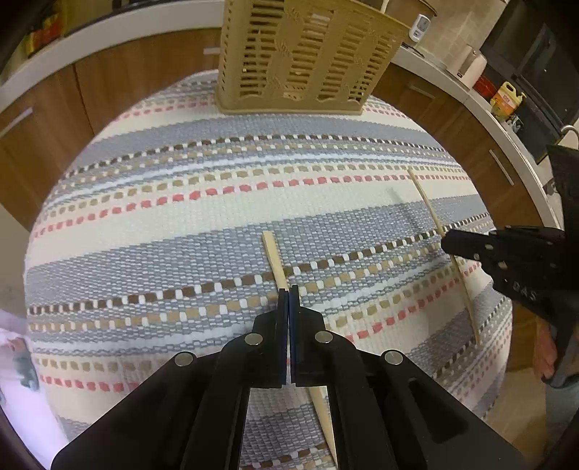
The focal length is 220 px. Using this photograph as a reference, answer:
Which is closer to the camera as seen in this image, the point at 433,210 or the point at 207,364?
the point at 207,364

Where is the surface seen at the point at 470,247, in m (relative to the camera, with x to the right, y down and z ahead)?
(0.146, 0.007, 0.136)

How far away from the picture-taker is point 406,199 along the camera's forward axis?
204 millimetres

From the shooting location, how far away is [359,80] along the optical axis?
19.5 cm

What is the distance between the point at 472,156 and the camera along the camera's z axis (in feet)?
1.831

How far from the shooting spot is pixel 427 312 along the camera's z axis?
15.7cm

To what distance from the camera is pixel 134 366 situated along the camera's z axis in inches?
3.73

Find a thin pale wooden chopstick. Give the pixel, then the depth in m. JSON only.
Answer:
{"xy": [274, 259], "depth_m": 0.146}

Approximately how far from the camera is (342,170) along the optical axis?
0.196 metres

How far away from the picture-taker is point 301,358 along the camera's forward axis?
0.075 m

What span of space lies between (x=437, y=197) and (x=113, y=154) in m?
0.354

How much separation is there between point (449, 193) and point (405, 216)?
4.72 inches

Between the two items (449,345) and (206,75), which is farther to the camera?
(206,75)

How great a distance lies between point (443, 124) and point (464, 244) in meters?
0.792

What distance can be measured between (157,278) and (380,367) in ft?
0.431

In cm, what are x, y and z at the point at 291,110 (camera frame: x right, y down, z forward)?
(0.3, -14.2, 21.4)

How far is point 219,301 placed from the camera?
127 mm

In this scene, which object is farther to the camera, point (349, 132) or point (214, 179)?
point (349, 132)

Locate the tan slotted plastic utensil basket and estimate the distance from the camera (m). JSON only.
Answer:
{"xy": [303, 54], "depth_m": 0.151}
